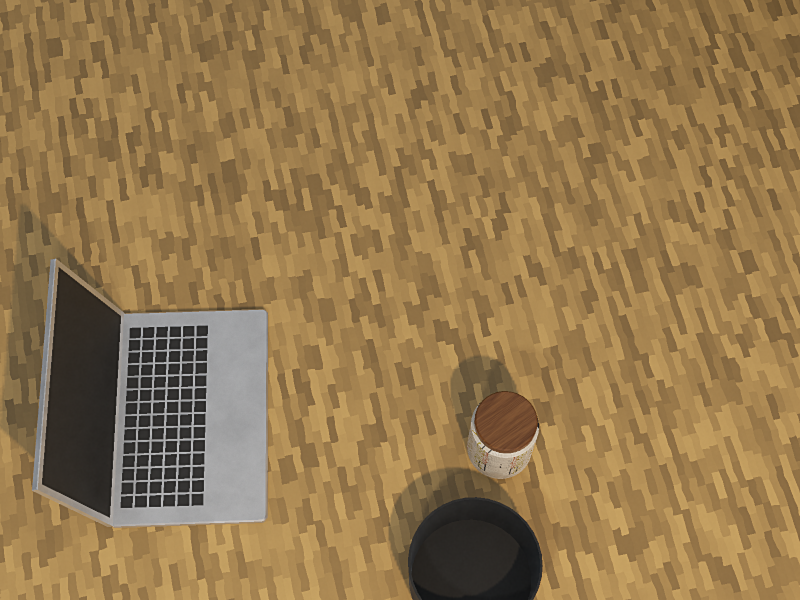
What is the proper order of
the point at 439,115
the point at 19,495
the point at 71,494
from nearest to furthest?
the point at 71,494, the point at 19,495, the point at 439,115

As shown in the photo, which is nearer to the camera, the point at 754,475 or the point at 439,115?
the point at 754,475

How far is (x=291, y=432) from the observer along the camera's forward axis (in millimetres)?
1822

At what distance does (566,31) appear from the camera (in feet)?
6.897

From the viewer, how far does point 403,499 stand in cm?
178.4

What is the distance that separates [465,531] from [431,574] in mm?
74

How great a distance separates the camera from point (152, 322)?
6.153 ft

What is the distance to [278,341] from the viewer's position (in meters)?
1.878

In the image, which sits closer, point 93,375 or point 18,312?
point 93,375

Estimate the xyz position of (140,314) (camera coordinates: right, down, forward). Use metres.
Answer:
(-0.372, 0.021, 1.880)

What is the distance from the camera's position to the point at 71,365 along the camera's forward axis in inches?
67.37

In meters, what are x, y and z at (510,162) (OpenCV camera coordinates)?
(0.169, -0.210, 2.002)

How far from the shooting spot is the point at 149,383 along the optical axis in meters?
1.836

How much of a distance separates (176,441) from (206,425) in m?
0.046

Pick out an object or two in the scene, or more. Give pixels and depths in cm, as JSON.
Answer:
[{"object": "laptop", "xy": [151, 411], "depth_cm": 182.0}]

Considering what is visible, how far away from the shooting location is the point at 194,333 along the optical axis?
1869 millimetres

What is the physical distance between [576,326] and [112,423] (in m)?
0.668

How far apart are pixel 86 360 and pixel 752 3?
1198 mm
